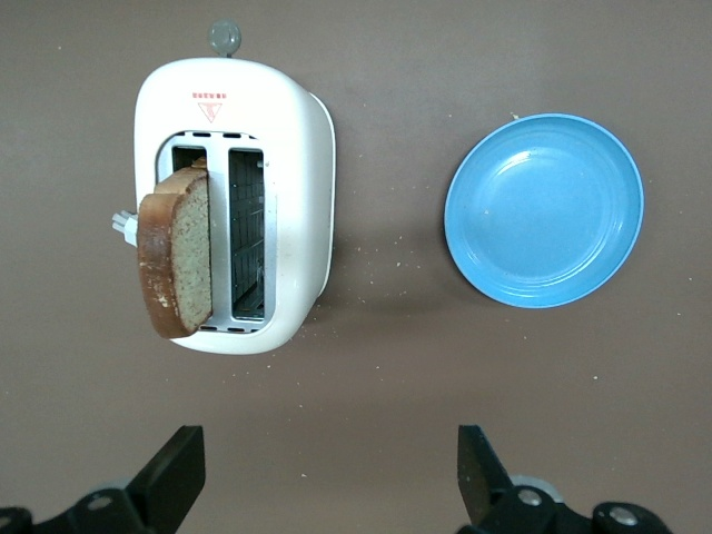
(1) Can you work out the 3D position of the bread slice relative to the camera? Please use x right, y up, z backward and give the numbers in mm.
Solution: -110, 30, -253
